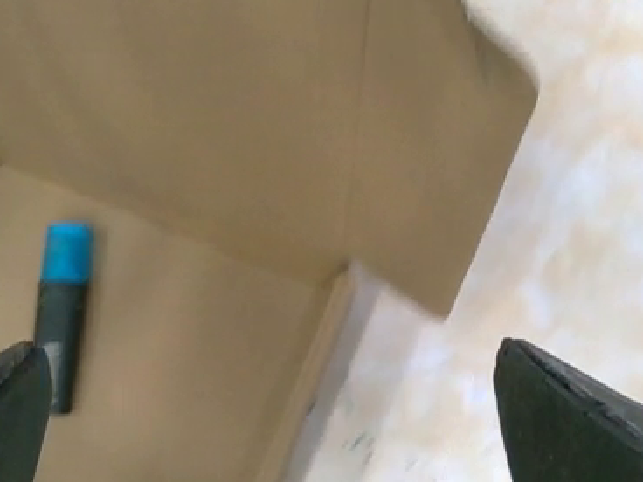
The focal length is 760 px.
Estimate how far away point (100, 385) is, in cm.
41.5
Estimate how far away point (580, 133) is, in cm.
41.2
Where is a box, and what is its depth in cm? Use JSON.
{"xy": [154, 13], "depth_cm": 25.6}
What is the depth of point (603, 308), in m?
0.39
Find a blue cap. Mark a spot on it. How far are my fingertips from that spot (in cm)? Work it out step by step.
Where the fingertips would meet: pixel (272, 357), depth ≈ 14.9 cm
Blue cap: pixel (67, 234), depth ≈ 41.8 cm
Ahead = object depth − fingertip depth = 41.8 − 14.9 = 26.9 cm
Right of the fingertips ≈ -12.1 cm
Down from the fingertips ≈ -3.1 cm
Total distance = √(ahead² + right² + down²) = √(26.9² + (-12.1)² + (-3.1)²) = 29.7 cm
